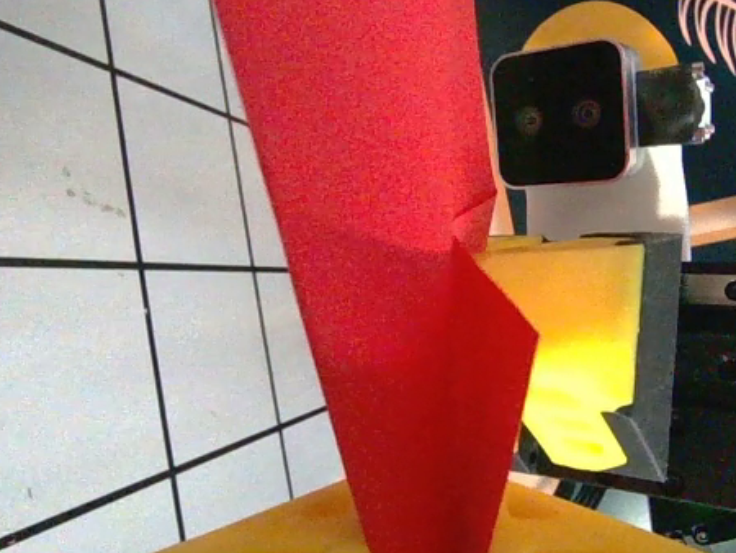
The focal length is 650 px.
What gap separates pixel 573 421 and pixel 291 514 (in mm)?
75

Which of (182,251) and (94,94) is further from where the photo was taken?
(182,251)

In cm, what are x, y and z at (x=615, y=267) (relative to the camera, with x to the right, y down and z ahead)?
(4.8, -0.2, 12.3)

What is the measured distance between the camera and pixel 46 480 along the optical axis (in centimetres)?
25.4

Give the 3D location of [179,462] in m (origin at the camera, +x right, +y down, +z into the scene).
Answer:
(-0.091, 0.090, 0.321)

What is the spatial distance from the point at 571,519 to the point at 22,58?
0.29 metres

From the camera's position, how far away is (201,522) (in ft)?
1.07

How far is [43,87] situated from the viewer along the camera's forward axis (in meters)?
0.29

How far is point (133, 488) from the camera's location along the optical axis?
11.52 inches

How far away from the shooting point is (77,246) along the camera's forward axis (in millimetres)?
290

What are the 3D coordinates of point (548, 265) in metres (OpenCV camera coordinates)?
(0.035, -0.002, 0.122)

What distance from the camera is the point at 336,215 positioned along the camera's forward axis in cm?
6.5

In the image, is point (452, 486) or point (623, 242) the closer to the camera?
point (452, 486)

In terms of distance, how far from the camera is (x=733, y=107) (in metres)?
0.63

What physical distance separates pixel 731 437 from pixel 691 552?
0.349ft

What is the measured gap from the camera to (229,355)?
377 millimetres

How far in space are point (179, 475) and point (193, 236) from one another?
127mm

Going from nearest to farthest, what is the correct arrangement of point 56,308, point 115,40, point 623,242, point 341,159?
1. point 341,159
2. point 623,242
3. point 56,308
4. point 115,40

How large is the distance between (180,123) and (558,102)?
24.8 centimetres

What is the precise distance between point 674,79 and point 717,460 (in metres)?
0.11

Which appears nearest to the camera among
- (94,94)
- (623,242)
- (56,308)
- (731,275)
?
(623,242)

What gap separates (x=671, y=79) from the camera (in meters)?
0.19

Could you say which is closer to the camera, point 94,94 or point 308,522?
point 308,522
